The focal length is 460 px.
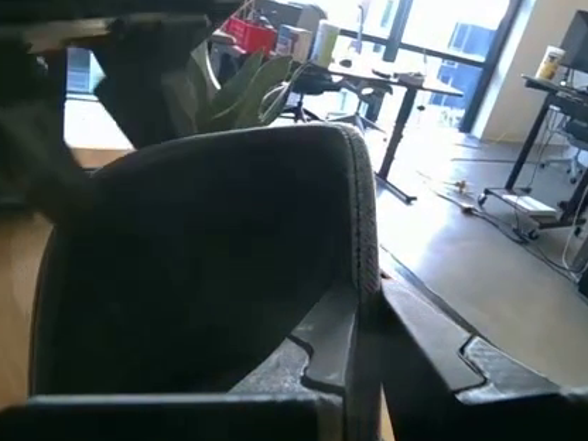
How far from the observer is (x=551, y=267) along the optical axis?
9.297ft

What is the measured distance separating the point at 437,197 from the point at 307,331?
356.6 cm

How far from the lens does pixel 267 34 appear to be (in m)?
2.474

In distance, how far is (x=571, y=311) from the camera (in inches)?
94.35

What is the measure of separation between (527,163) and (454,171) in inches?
25.64

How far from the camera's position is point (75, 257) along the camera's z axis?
0.167 metres

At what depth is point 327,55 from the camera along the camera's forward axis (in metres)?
2.583

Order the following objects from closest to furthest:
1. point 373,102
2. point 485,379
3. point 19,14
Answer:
1. point 485,379
2. point 19,14
3. point 373,102

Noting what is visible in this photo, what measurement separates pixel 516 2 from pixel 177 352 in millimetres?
5085

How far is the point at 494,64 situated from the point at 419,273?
122.10 inches

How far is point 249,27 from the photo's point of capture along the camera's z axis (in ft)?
8.063

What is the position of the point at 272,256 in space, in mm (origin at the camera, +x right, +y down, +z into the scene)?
(-7, 12, 156)

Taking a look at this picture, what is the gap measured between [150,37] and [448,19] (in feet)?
14.920

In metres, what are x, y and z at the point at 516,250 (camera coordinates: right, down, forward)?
(1.485, 0.203, 2.950)

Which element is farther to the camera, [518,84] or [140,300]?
[518,84]

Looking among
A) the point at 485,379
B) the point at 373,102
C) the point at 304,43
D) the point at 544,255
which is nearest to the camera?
the point at 485,379

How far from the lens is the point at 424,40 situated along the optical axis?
414.3cm

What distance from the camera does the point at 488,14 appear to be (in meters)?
4.230

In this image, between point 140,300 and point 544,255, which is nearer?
point 140,300

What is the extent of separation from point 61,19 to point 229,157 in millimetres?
80

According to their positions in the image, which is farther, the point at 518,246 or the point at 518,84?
the point at 518,84

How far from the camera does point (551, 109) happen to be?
11.016ft

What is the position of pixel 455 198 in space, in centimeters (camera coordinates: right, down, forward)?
(125.9, -17.0, 347.9)
